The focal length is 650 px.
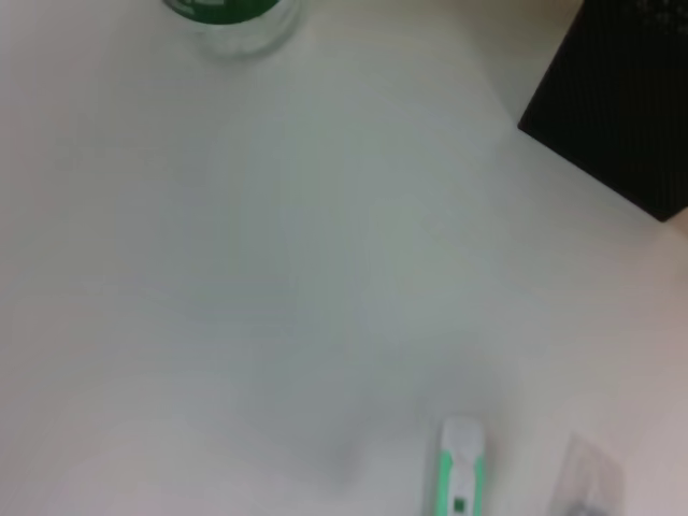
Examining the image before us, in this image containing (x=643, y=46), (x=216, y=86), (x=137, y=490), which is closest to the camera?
(x=643, y=46)

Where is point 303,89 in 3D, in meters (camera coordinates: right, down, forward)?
(-0.020, -0.072, 0.276)

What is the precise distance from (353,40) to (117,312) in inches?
5.89

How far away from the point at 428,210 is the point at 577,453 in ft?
0.348

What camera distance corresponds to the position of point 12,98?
27.5cm

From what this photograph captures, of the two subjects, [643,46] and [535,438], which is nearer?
[643,46]

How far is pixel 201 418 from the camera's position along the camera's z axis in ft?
0.790

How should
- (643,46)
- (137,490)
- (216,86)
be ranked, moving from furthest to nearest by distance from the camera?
(216,86)
(137,490)
(643,46)

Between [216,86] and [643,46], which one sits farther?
[216,86]

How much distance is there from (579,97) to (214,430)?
0.177 meters

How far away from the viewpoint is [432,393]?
0.243 metres

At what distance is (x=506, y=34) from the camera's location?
28.3 centimetres

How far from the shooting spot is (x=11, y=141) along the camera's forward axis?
0.886 feet

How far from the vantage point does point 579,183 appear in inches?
10.44

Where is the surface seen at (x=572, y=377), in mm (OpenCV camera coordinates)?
(82, 44, 244)

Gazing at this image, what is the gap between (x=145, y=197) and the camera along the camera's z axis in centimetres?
26.4

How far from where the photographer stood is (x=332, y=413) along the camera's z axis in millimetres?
241

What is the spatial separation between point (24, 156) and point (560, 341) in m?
0.226

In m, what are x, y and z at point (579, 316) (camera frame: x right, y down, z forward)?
(0.087, 0.022, 0.251)

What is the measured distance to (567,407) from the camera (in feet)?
0.793

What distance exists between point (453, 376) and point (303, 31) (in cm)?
15.9

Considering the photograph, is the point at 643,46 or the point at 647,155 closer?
the point at 643,46

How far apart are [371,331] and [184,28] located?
0.155 metres
